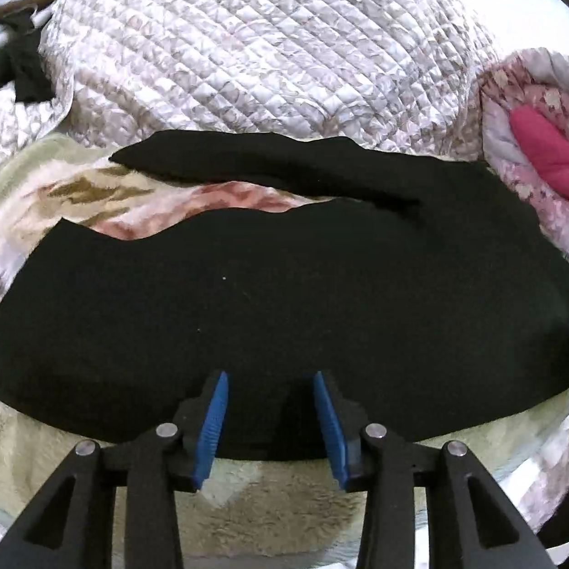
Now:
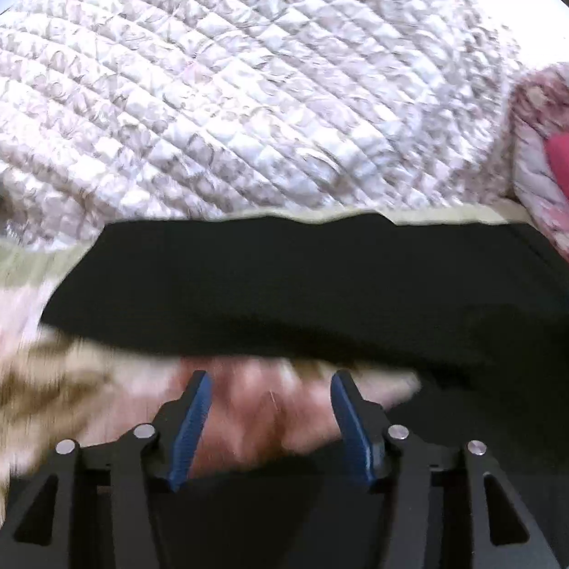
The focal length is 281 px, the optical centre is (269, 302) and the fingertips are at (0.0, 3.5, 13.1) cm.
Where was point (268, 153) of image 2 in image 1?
[277, 99]
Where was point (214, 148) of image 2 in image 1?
[239, 91]
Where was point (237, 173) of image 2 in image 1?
[253, 110]
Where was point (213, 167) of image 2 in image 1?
[237, 104]
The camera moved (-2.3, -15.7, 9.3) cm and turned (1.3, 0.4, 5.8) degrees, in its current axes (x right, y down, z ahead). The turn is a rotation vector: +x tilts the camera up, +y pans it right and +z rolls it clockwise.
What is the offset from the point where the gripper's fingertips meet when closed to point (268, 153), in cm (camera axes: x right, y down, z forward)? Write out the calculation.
Match in image 1: (277, 99)
Lens distortion: too large to triangulate
Depth ≈ 29.1 cm
Right of the camera ≈ 0.0 cm
Down from the camera ≈ -17.1 cm
Offset = (right, down, depth) - fingertips = (0.0, -17.1, 29.1) - (0.0, 3.5, 13.1) = (0.0, -20.6, 16.0) cm
Between the fingers? no
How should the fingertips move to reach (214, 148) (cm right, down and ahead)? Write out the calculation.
Match in image 1: (239, 91)
Lens distortion: too large to triangulate
Depth ≈ 27.7 cm
Right of the camera ≈ -6.2 cm
Down from the camera ≈ -17.3 cm
Offset = (right, down, depth) - fingertips = (-6.2, -17.3, 27.7) - (0.0, 3.5, 13.1) = (-6.2, -20.8, 14.6) cm
Between the fingers? no
